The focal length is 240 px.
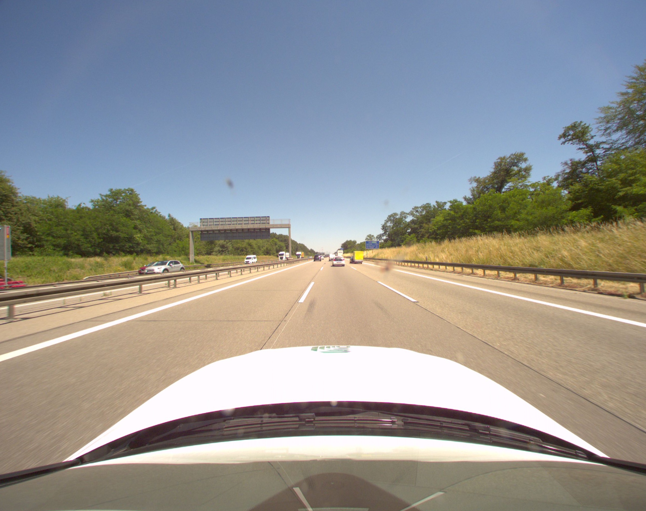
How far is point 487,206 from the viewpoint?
1378 inches

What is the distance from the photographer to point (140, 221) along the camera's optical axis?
49.0 metres

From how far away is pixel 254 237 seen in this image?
162 ft

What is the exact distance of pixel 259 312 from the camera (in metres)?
6.40

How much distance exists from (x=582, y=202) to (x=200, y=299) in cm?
3671

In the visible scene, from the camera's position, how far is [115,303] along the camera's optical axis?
7793 mm

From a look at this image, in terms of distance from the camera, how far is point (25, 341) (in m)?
4.32

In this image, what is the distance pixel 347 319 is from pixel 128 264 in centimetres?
3809

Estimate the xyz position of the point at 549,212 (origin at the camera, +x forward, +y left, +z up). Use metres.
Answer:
(24.36, -22.38, 4.07)

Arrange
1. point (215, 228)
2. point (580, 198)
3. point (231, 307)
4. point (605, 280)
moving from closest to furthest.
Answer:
1. point (231, 307)
2. point (605, 280)
3. point (580, 198)
4. point (215, 228)

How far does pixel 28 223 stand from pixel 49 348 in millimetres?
44351

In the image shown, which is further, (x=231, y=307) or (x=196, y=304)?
(x=196, y=304)

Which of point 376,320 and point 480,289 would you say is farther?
point 480,289

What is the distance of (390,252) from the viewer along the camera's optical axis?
170ft

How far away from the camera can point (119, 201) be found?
159 feet

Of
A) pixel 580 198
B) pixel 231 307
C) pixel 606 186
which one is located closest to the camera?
pixel 231 307

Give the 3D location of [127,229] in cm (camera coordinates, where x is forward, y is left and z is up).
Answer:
(4016, 3328, 394)

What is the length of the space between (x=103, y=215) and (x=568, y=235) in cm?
5651

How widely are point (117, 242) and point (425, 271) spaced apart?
47.5 m

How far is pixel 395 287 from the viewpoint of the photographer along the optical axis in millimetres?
10895

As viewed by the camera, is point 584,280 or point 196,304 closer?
point 196,304

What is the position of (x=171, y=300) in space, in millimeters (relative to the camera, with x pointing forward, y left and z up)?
(8301, 5344, -1557)

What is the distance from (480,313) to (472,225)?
3868 cm
